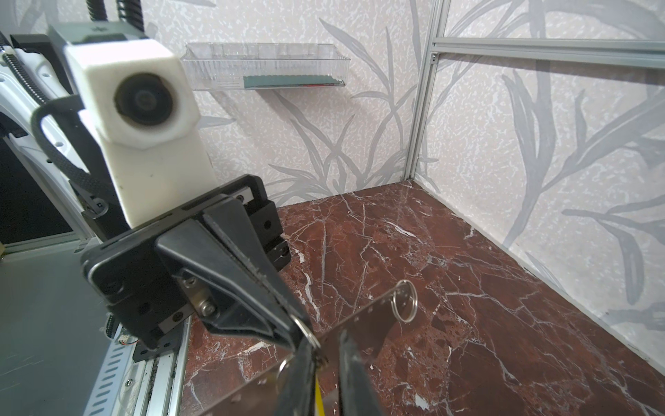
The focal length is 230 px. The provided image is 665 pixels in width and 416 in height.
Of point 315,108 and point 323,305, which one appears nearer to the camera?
point 323,305

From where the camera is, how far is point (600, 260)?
0.438m

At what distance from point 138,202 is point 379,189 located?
2.430 feet

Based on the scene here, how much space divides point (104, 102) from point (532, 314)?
2.076 feet

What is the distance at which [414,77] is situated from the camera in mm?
729

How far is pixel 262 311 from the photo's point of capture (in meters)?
0.096

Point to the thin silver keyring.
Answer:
(305, 329)

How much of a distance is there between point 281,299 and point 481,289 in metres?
0.531

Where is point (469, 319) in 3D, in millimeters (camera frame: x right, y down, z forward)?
(272, 192, 435)

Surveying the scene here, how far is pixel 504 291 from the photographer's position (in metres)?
0.479

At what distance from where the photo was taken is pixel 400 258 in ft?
1.834

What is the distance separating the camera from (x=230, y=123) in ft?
2.113

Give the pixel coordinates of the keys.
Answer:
[371, 321]

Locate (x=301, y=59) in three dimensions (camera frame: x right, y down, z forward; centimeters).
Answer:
(-5.4, -33.4, 55.4)

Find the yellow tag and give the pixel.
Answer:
(318, 394)

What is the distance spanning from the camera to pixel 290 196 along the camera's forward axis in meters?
0.812

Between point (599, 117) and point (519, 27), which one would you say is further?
point (519, 27)

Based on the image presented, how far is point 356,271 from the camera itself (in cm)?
53.3

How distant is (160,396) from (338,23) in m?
0.805

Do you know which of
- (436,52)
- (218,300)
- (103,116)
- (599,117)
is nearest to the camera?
(103,116)
